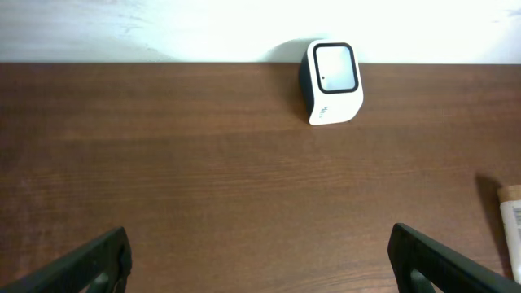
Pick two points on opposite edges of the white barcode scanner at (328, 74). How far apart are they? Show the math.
True size ≈ 14.6 cm
Endpoints: (322, 40), (337, 122)
Apparent size = sqrt((337 - 322)^2 + (122 - 40)^2) = 83 px
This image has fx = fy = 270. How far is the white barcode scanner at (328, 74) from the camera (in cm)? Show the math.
Depth = focal length * true size / apparent size = 270 * 14.6 / 83 = 47.5 cm
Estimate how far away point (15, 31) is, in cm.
39.9
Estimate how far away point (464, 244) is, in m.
0.436
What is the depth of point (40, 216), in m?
0.353
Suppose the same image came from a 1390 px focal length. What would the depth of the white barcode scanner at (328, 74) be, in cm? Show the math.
Depth = focal length * true size / apparent size = 1390 * 14.6 / 83 = 244.5 cm
